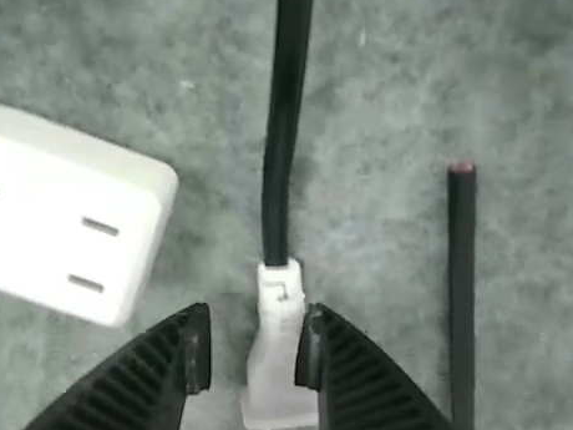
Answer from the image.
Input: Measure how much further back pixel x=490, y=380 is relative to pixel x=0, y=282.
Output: By about 4.6 cm.
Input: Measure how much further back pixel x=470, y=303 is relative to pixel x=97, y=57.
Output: By about 3.2 cm.
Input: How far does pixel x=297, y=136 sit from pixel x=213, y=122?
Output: Straight line: 2.0 cm.
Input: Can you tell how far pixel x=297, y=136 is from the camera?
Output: About 12.7 cm from the camera.
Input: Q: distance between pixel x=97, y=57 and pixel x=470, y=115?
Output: Around 8.7 cm.
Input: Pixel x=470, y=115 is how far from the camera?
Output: I'd say 13.9 cm.
